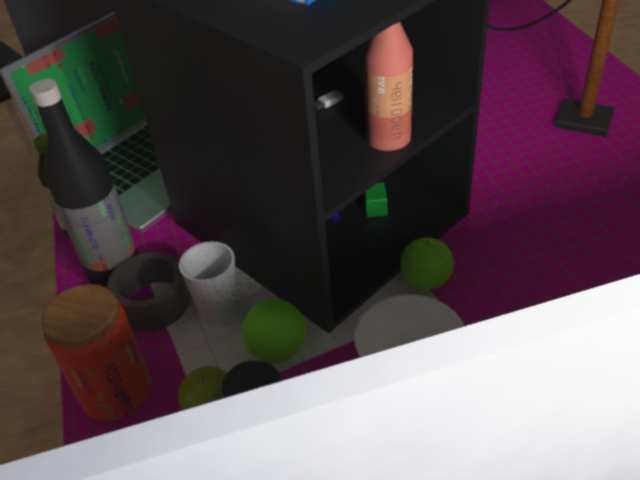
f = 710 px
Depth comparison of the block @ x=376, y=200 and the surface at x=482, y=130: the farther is the surface at x=482, y=130.
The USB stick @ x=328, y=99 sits 90.6 cm from the camera.
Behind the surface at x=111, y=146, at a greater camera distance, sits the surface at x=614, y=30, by 162.2 cm.
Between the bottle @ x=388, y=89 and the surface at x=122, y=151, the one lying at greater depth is the surface at x=122, y=151.
